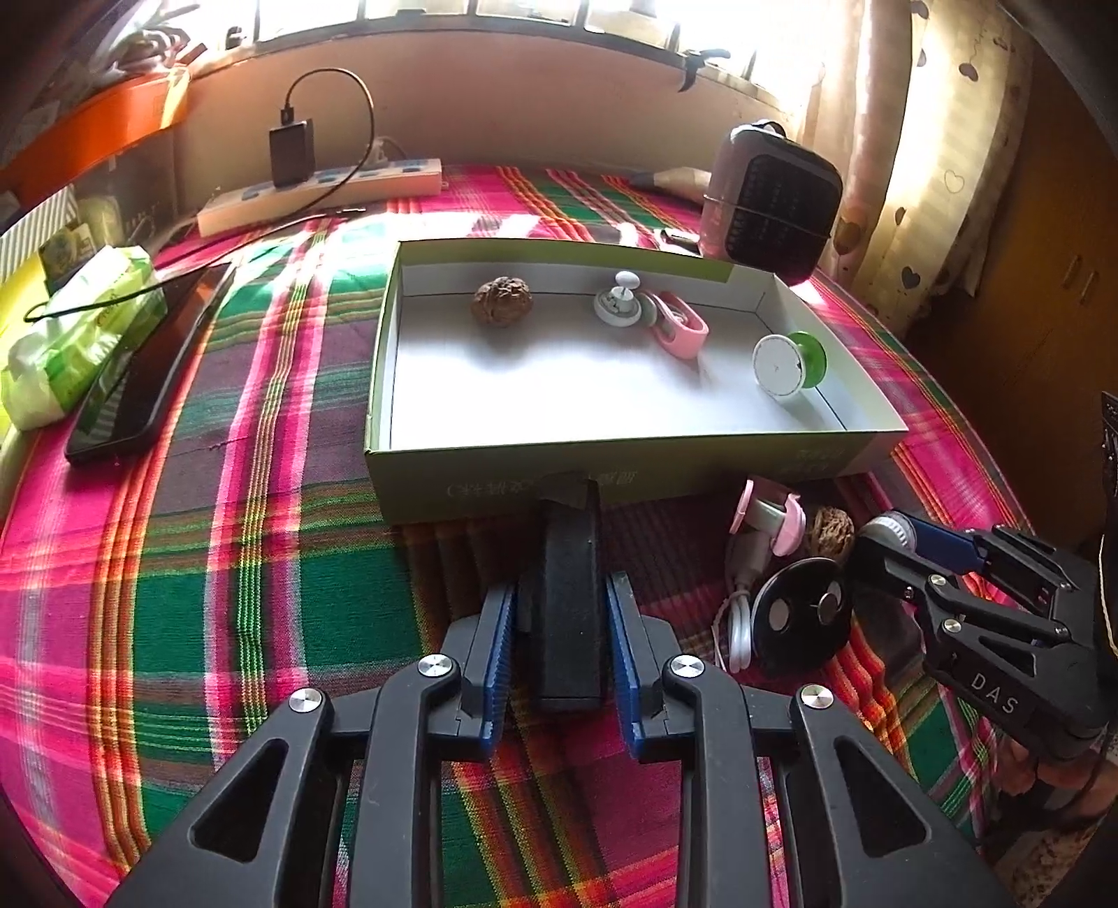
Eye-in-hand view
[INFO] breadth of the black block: 2 cm
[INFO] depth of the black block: 11 cm
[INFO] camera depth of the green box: 14 cm
